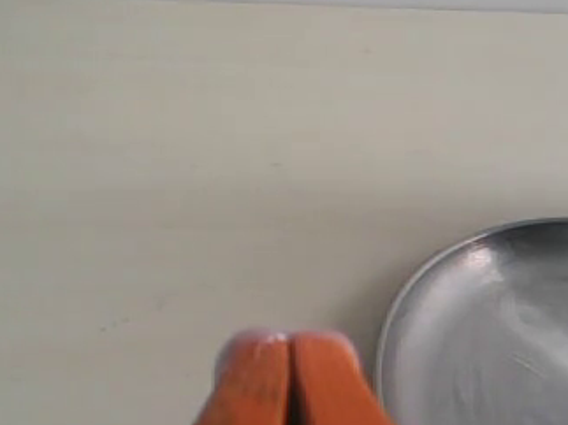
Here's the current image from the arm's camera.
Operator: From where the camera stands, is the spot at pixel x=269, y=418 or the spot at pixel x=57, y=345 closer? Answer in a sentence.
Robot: Of the spot at pixel x=269, y=418 and the spot at pixel x=57, y=345, nearest the camera position is the spot at pixel x=269, y=418.
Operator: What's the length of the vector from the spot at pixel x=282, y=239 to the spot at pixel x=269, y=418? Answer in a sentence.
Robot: The spot at pixel x=282, y=239 and the spot at pixel x=269, y=418 are 33.9 cm apart.
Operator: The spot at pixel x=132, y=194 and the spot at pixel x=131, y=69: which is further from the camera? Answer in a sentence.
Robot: Depth comparison of the spot at pixel x=132, y=194 and the spot at pixel x=131, y=69: the farther is the spot at pixel x=131, y=69.
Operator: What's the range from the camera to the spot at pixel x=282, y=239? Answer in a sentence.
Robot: The camera sees the spot at pixel x=282, y=239 at a depth of 43.3 cm.
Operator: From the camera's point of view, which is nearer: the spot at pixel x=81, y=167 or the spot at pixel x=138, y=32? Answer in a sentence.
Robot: The spot at pixel x=81, y=167 and the spot at pixel x=138, y=32 differ in depth, and the closer of them is the spot at pixel x=81, y=167.
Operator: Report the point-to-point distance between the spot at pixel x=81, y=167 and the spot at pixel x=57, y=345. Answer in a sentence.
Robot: The distance separating the spot at pixel x=81, y=167 and the spot at pixel x=57, y=345 is roughly 13.1 cm.
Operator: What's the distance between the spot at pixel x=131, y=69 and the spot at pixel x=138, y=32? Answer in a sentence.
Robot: The estimated distance from the spot at pixel x=138, y=32 to the spot at pixel x=131, y=69 is 5.5 cm.
